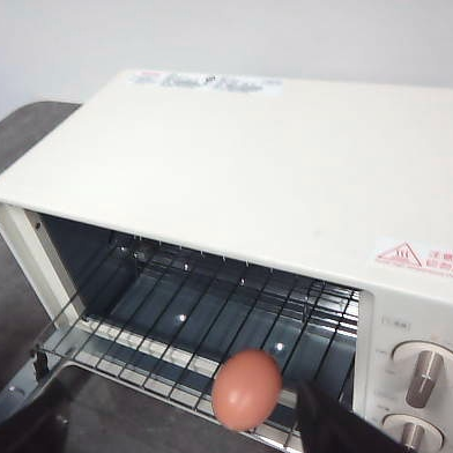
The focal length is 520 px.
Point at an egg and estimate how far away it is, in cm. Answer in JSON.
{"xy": [247, 392], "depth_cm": 33.8}
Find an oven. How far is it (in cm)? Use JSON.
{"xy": [299, 162], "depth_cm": 34.5}
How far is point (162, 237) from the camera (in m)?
0.322
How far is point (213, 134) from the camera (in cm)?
39.0
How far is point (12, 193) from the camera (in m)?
0.387
